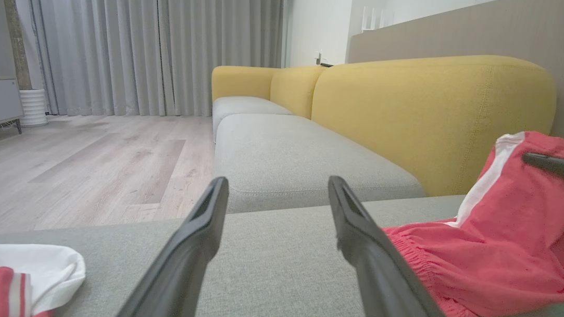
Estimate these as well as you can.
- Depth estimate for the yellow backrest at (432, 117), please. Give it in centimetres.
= 75.0
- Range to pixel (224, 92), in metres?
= 2.735
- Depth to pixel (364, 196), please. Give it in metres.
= 0.635
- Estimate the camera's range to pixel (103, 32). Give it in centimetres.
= 292.7
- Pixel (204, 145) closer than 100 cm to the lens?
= No.
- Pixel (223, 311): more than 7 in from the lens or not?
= Yes.
